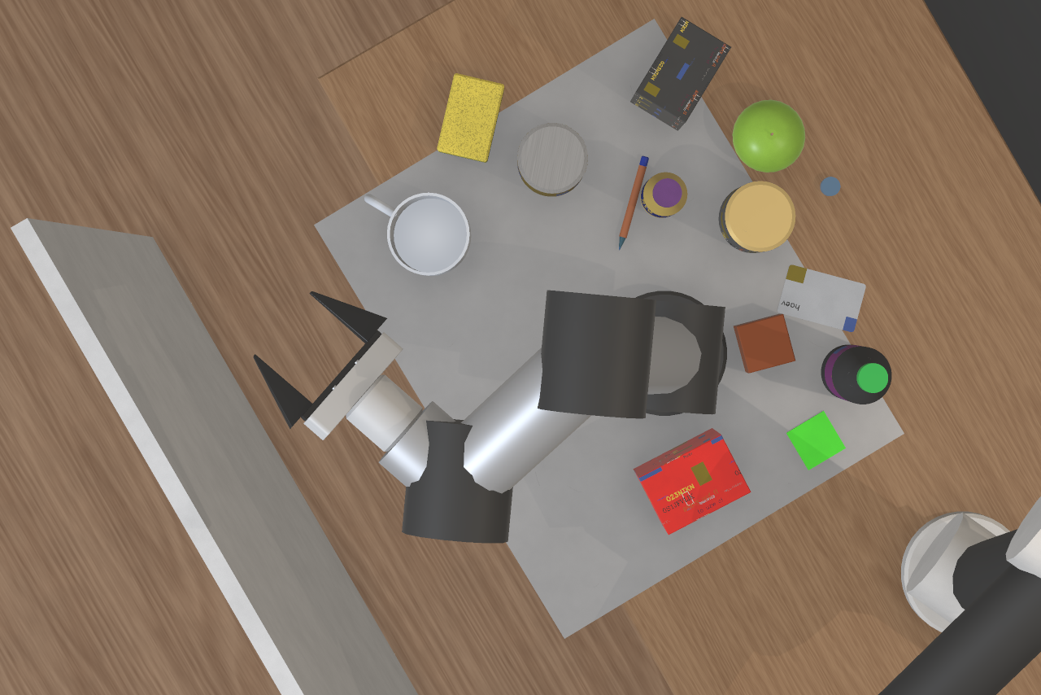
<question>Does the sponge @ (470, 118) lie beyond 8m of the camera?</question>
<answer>No.</answer>
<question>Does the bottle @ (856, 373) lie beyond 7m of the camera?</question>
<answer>No.</answer>
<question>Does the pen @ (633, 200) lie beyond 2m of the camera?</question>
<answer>Yes.</answer>
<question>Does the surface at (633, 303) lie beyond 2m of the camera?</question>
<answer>Yes.</answer>
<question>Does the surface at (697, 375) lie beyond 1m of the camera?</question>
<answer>Yes.</answer>
